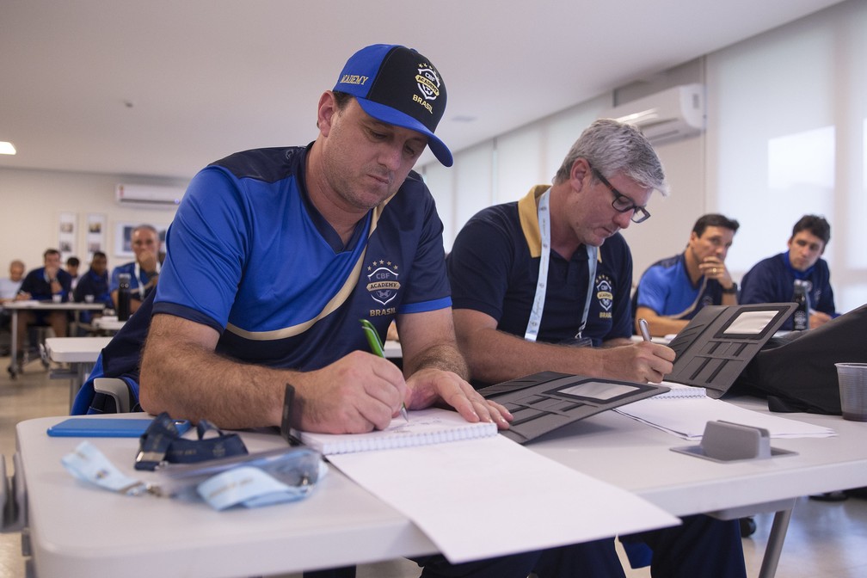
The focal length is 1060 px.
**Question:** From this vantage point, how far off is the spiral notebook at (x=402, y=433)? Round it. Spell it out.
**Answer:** one hundred thirty-six centimetres

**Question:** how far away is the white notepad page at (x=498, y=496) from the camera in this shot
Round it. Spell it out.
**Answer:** one hundred sixteen centimetres

